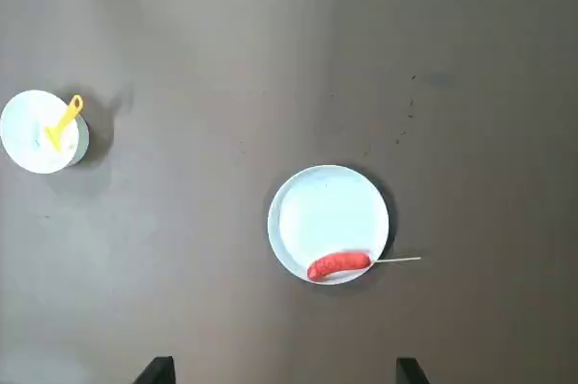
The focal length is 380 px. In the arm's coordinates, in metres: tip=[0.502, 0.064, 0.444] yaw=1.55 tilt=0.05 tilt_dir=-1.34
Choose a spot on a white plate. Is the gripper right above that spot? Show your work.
White plate: pixel (328, 209)
Going straight down, the gripper lands at: (318, 229)
Offset right in the picture ≈ 0.014 m
Offset up in the picture ≈ 0.030 m
Picture right, in the arm's axes = (cos(yaw), sin(yaw)) = (cos(1.55), sin(1.55)) = (0.021, 1.000)
Picture up, in the arm's axes = (-sin(yaw), cos(yaw)) = (-1.000, 0.021)
Move = offset right × picture right + offset up × picture up = 0.014 × (0.021, 1.000) + 0.030 × (-1.000, 0.021) = (-0.030, 0.015) m
Target = tip + move = (0.502, 0.064) + (-0.030, 0.015) = (0.472, 0.079) m
Length of the move = √((-0.030)² + 0.015²) = 0.034 m
Lined up (within 0.02 m)? 0.034 ≥ 0.02, so no
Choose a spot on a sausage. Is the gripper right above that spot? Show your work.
Sausage: pixel (338, 261)
Going straight down, the gripper lands at: (318, 229)
Offset right in the picture ≈ 0.031 m
Offset up in the picture ≈ -0.046 m
Picture right, in the arm's axes = (cos(yaw), sin(yaw)) = (cos(1.55), sin(1.55)) = (0.021, 1.000)
Picture up, in the arm's axes = (-sin(yaw), cos(yaw)) = (-1.000, 0.021)
Move = offset right × picture right + offset up × picture up = 0.031 × (0.021, 1.000) + (-0.046) × (-1.000, 0.021) = (0.047, 0.030) m
Target = tip + move = (0.502, 0.064) + (0.047, 0.030) = (0.549, 0.094) m
Length of the move = √(0.047² + 0.030²) = 0.056 m
Lined up (within 0.02 m)? 0.056 ≥ 0.02, so no
